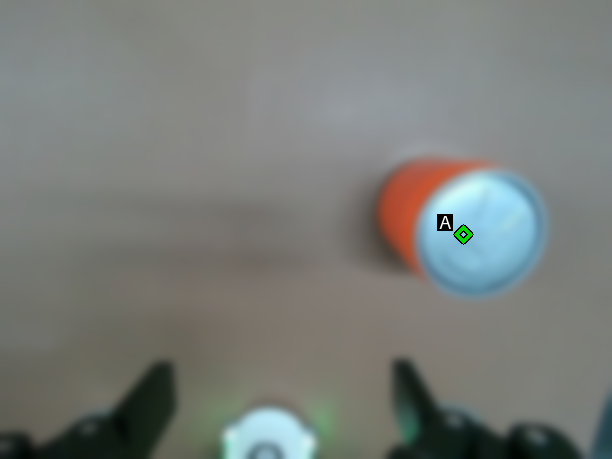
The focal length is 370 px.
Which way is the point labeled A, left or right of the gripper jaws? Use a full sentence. From the hand's current position, the point labeled A is to the right.
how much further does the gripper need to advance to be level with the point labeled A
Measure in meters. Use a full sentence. For the fingertips to be even with the point labeled A, the arm must advance 0.30 meters.
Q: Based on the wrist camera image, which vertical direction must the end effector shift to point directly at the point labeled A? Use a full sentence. In my own camera frame, to point at the point labeled A I have to go up.
